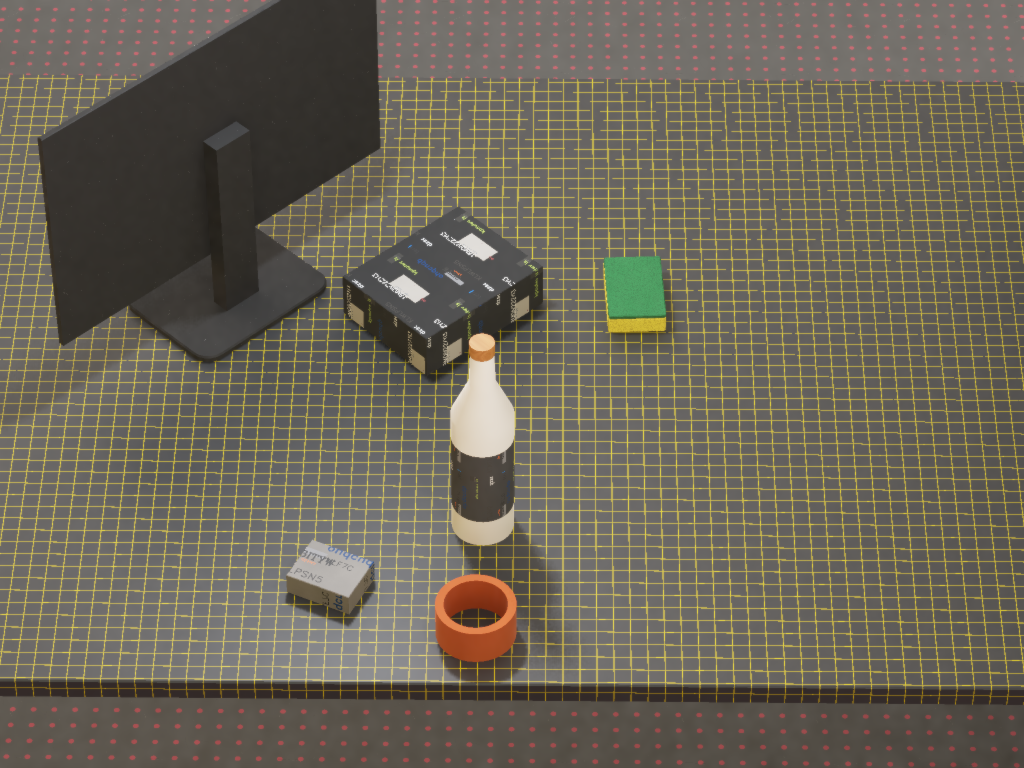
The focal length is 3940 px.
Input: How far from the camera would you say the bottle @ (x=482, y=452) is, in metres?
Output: Approximately 4.66 m.
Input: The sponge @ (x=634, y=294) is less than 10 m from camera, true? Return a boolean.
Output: True
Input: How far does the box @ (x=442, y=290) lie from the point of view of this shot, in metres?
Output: Approximately 5.01 m.
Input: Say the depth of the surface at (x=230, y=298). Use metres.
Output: Approximately 5.05 m.
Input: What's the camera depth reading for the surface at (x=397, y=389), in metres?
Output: Approximately 4.97 m.
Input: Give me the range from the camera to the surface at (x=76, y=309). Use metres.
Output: Approximately 4.87 m.
